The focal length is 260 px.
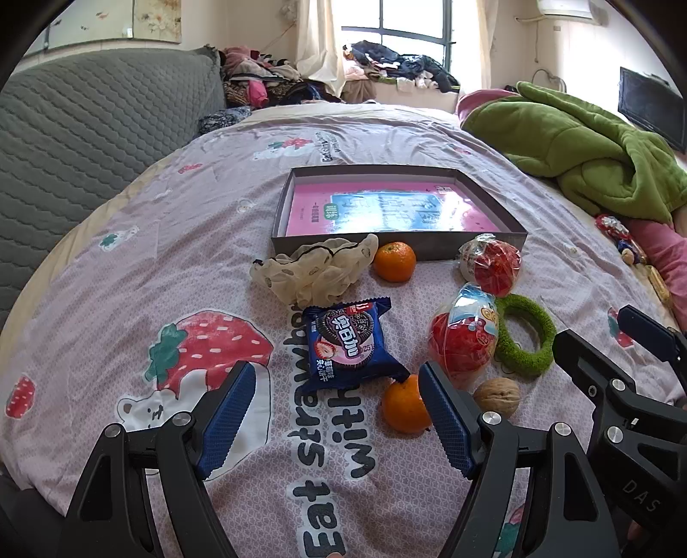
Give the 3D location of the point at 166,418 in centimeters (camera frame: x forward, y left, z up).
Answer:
(15.0, 12.8, -9.2)

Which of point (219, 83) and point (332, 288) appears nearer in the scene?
point (332, 288)

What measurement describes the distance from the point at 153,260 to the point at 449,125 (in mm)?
1017

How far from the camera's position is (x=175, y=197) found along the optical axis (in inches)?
16.15

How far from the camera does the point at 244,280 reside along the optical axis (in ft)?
0.829

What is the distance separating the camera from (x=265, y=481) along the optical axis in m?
0.127

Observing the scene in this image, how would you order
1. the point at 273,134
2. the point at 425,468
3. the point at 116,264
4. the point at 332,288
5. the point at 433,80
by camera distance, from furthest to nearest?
the point at 433,80 > the point at 273,134 > the point at 116,264 > the point at 332,288 > the point at 425,468

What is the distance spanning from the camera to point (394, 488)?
4.85 inches

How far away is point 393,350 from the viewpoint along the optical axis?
19.1cm

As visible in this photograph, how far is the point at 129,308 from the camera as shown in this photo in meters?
0.219

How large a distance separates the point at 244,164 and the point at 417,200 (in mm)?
379

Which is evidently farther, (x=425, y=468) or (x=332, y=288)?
(x=332, y=288)

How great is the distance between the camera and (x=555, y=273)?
0.255 metres

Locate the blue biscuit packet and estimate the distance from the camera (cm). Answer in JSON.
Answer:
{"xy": [350, 346], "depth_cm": 17.0}

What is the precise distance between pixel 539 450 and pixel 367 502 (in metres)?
0.103

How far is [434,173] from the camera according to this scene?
42.1 cm

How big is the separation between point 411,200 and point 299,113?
110.8cm

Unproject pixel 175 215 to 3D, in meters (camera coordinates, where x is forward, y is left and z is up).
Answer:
(0.358, 0.267, 0.129)
